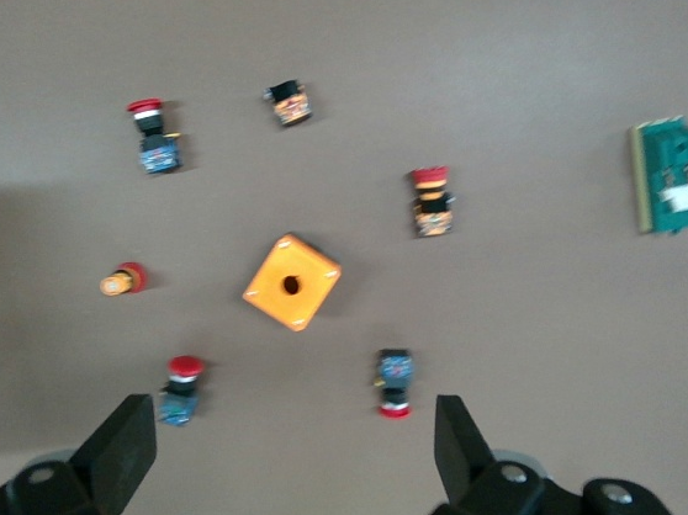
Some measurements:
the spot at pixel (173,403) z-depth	566 millimeters.
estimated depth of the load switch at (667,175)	509 millimeters.
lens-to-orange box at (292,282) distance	515 millimeters.
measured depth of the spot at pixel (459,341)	580 millimeters.
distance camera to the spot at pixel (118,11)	517 millimeters.
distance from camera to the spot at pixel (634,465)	606 millimeters.
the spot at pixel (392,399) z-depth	571 millimeters.
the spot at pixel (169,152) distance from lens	518 millimeters.
